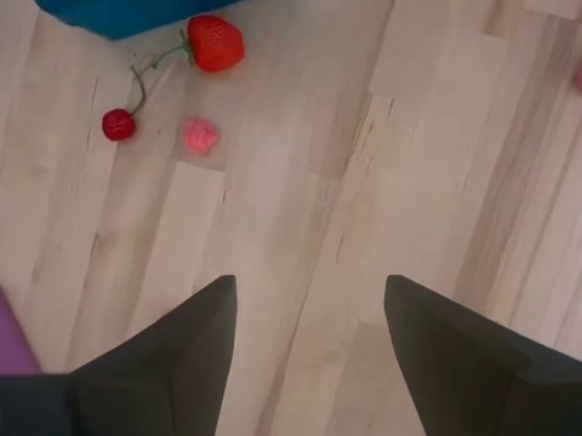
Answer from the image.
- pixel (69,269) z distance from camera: 0.333 meters
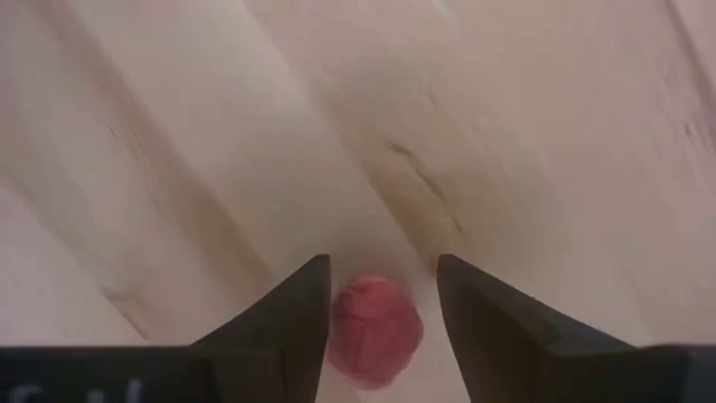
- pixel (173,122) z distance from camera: 0.108 meters
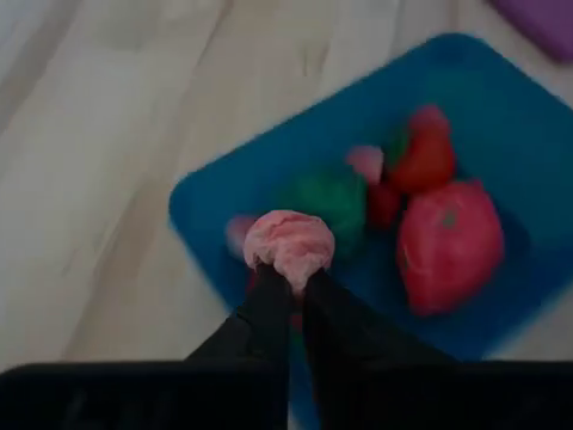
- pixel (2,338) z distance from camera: 0.197 meters
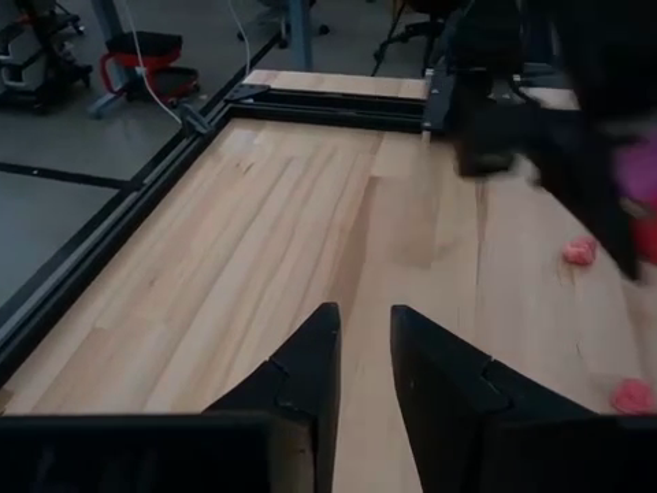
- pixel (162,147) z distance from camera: 2.564 meters
